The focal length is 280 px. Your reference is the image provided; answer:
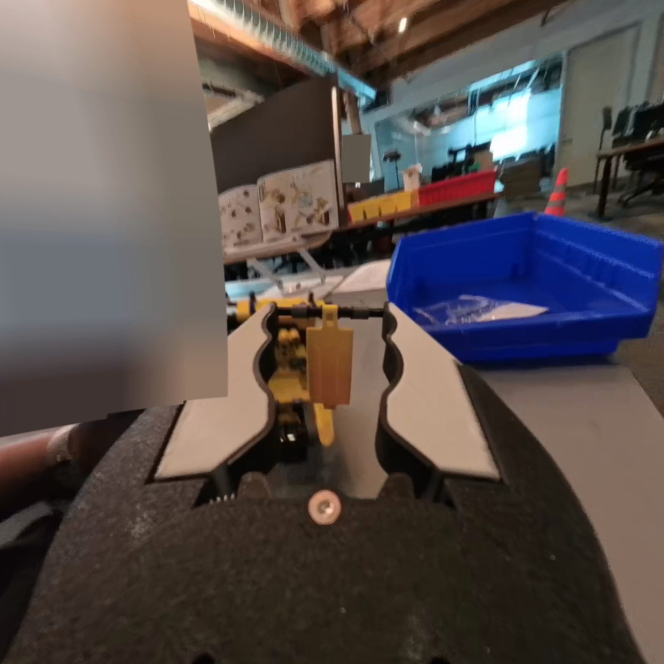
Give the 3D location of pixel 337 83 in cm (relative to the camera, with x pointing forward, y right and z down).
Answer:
(51.5, 1.0, -46.0)

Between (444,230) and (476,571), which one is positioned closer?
(476,571)

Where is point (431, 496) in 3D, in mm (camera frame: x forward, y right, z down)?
(66, 24, 39)

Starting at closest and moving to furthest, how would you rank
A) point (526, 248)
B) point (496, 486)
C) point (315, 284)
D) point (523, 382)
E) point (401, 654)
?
point (401, 654) → point (496, 486) → point (523, 382) → point (526, 248) → point (315, 284)

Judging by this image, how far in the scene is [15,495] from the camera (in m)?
0.24

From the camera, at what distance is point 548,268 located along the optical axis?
390mm

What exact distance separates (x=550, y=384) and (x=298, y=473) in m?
0.23

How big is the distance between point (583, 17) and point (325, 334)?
8.39 m

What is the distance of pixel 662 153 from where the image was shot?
3.21 meters

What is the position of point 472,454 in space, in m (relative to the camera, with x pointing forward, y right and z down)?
(0.066, 0.033, 0.029)

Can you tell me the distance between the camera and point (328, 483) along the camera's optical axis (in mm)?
211

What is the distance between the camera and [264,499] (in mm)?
55

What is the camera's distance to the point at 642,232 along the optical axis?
260.2 centimetres

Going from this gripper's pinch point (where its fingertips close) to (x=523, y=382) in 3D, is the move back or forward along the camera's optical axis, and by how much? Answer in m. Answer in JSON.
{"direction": "forward", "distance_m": 0.104}

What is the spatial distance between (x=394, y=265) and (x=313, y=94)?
1.382 feet

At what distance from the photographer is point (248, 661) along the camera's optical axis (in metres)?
0.04

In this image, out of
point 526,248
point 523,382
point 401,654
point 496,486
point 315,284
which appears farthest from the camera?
point 315,284

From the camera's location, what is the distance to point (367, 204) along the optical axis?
5.921 ft

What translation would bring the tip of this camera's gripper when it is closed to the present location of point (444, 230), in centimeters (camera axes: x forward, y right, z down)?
(33.5, 19.7, -16.3)

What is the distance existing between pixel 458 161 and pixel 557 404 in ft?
7.01

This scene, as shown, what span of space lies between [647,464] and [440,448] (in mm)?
205

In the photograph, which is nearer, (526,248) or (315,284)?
(526,248)

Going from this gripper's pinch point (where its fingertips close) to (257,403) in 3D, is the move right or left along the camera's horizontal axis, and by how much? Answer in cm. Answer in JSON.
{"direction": "left", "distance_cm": 2.1}

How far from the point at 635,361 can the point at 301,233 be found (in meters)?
1.40

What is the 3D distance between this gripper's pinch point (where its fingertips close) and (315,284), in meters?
0.58

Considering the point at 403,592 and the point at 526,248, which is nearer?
the point at 403,592

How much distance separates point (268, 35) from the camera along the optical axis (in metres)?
2.96
